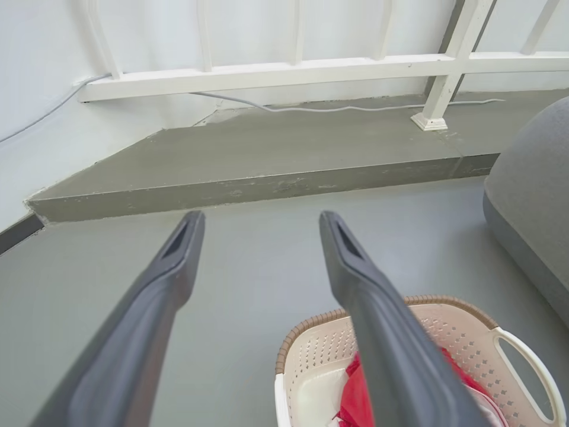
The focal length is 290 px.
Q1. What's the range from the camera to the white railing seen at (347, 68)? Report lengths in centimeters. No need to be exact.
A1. 64 centimetres

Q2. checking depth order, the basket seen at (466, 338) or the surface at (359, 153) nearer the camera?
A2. the basket seen at (466, 338)

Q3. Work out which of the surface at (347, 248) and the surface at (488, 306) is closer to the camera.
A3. the surface at (347, 248)

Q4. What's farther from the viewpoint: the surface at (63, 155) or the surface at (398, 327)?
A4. the surface at (63, 155)

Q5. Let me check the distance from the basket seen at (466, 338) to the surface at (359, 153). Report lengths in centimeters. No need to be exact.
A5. 45 centimetres

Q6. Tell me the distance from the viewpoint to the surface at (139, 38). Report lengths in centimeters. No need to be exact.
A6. 60 centimetres

